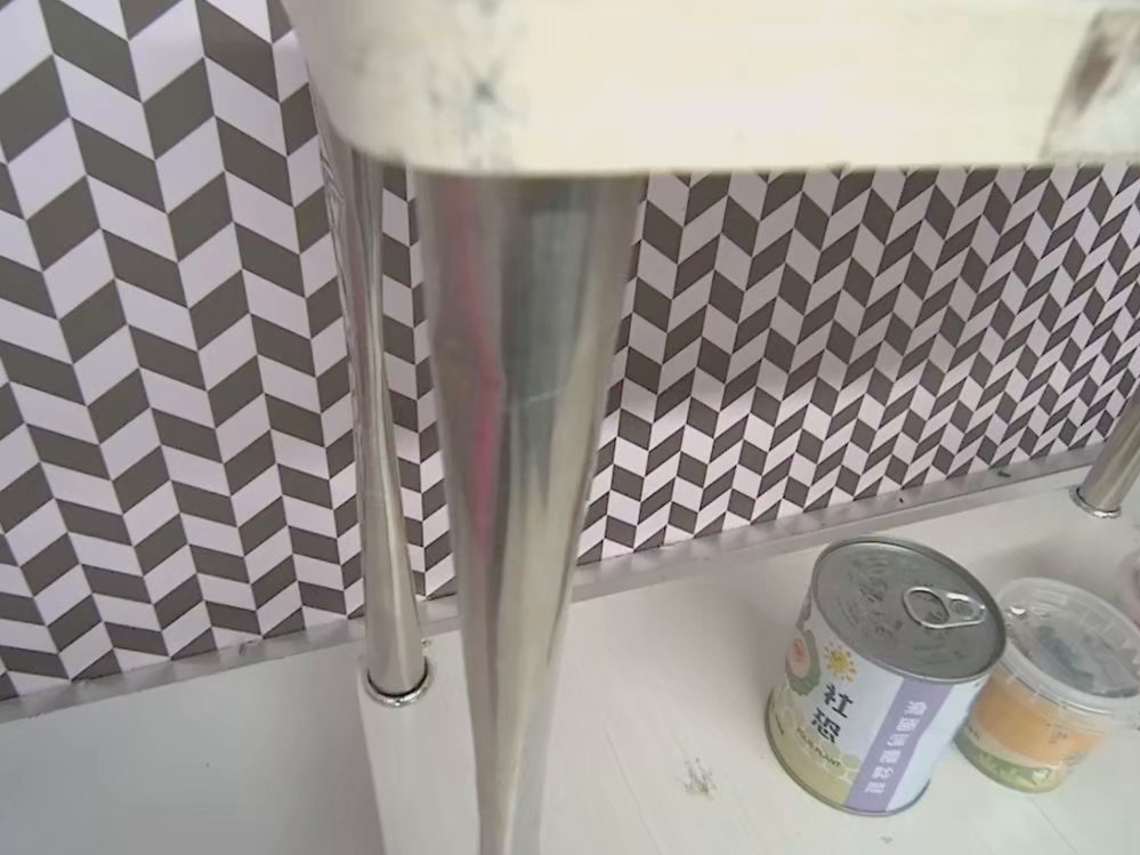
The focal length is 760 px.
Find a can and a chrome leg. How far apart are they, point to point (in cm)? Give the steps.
Can: at (899, 626), depth ≈ 29.4 cm
Chrome leg: at (519, 406), depth ≈ 8.7 cm
Difference in the image plane ≈ 14.9 cm
Depth difference = 29.4 - 8.7 = 20.7 cm
Straight-line distance = √(difference in the image plane² + depth difference²) = √(14.9² + 20.7²) = 25.5 cm
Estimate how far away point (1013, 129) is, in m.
0.08
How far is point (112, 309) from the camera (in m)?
0.33
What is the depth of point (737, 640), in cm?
38.2
